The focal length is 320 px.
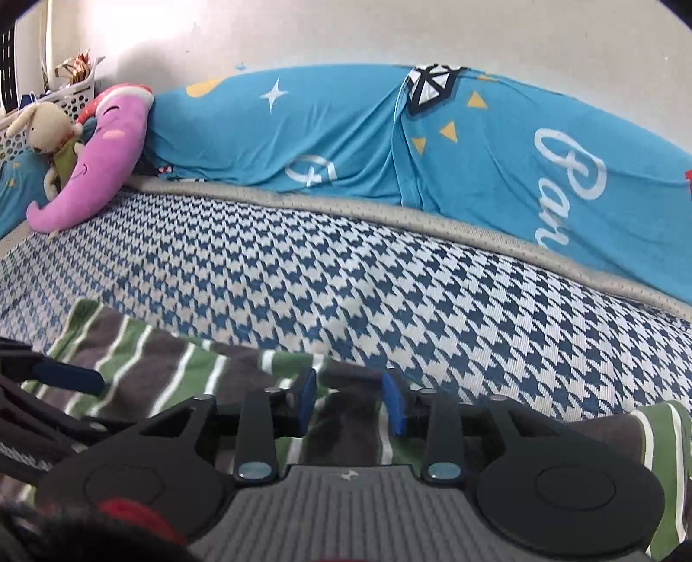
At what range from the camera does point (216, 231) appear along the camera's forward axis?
33.6 cm

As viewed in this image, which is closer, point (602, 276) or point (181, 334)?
point (181, 334)

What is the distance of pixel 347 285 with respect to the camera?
9.89 inches

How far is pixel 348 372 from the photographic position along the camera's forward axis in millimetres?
179

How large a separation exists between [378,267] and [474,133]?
0.563ft

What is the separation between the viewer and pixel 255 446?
6.4 centimetres

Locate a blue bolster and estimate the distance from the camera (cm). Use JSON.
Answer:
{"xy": [346, 143], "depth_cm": 33.7}

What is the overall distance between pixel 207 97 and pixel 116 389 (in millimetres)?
451

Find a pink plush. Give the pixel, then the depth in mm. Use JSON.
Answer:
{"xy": [104, 160], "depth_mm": 362}

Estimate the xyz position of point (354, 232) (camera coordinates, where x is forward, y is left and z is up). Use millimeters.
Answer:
(315, -6, 67)

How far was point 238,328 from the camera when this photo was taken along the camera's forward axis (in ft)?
0.75

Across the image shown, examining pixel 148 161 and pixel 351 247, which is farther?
pixel 148 161

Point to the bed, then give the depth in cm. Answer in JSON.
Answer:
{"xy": [346, 277], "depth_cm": 26.0}

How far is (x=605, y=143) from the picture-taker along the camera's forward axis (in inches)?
8.36

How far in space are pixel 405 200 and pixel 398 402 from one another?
0.27 metres

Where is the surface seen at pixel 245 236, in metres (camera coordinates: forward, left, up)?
(0.321, 0.108, 0.066)

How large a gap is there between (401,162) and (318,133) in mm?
108

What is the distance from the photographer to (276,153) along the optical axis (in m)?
0.38

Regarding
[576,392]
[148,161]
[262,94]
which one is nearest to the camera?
[576,392]

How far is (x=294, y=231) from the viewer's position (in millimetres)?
323
